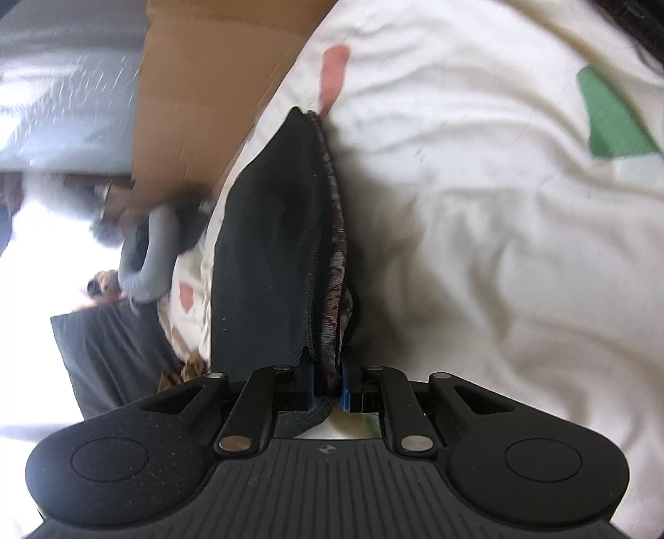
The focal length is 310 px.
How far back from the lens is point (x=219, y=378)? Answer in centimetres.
8.4 centimetres.
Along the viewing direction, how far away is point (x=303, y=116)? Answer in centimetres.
22.3 centimetres.
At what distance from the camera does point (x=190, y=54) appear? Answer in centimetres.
29.7 centimetres.
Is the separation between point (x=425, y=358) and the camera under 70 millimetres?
No.
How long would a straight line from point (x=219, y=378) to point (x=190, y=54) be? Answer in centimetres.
42.5 centimetres.
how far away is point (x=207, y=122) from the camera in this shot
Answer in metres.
0.466 metres.
